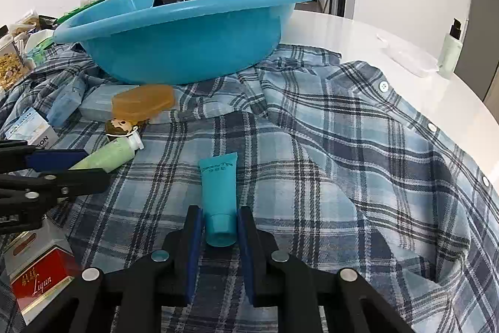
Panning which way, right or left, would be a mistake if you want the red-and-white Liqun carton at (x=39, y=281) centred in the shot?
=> right
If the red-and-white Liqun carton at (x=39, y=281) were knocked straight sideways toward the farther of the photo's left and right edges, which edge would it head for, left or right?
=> right
